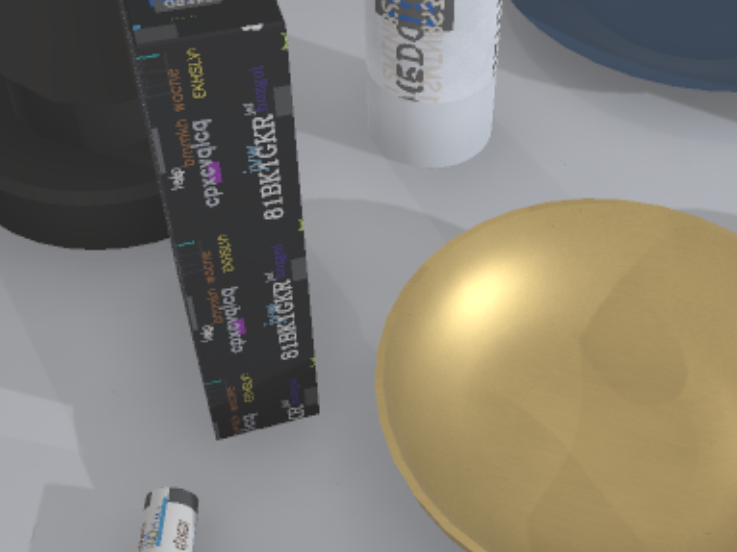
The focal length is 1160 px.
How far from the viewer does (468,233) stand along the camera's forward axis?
1.487 ft

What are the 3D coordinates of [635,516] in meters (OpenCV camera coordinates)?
(0.097, 0.087, 0.417)

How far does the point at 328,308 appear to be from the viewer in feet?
1.607

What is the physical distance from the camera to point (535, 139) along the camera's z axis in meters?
0.555

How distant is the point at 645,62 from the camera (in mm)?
573

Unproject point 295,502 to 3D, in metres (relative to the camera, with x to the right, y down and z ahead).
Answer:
(-0.026, 0.082, 0.431)

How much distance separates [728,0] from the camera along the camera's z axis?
0.620 metres

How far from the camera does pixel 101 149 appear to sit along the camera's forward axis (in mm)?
503

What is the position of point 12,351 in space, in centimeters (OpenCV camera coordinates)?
(-13.9, 2.9, 48.0)

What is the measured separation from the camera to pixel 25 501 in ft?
1.430

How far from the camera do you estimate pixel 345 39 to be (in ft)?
1.989

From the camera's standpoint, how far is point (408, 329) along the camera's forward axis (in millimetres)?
437
